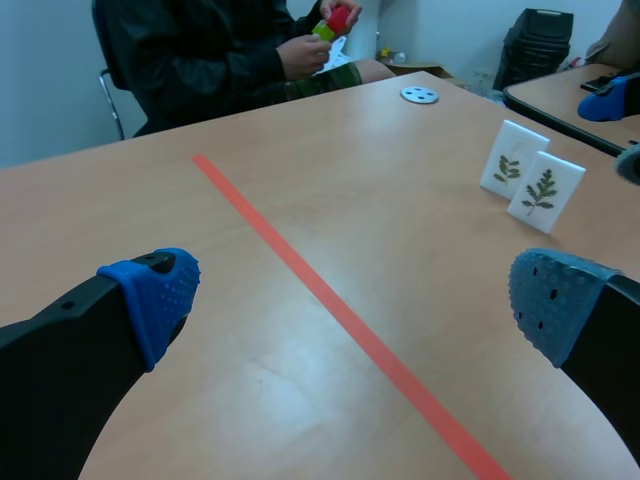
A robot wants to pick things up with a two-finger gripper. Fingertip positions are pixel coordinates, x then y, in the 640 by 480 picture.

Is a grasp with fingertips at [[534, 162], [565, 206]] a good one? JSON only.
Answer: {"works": false, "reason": "slips"}

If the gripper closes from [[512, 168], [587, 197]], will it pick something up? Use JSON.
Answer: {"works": true}

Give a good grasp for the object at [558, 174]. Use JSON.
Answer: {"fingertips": [[517, 172], [581, 193]]}

